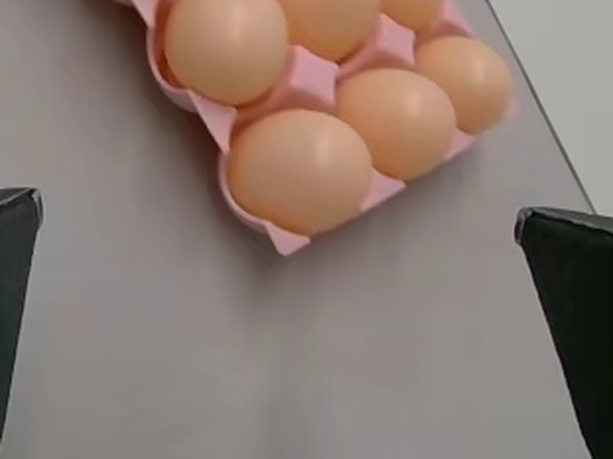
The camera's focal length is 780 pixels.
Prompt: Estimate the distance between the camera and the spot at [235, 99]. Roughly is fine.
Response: 22 centimetres

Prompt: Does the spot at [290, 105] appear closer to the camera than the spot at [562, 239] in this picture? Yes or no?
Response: No

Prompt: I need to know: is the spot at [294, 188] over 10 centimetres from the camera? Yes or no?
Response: Yes

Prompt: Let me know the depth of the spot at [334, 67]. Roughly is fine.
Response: 24 centimetres

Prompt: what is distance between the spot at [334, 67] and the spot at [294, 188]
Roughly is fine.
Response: 5 centimetres

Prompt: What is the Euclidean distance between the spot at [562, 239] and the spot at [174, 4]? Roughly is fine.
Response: 15 centimetres

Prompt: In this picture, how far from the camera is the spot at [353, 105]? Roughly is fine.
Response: 24 centimetres

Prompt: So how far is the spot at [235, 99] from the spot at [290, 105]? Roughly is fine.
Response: 2 centimetres

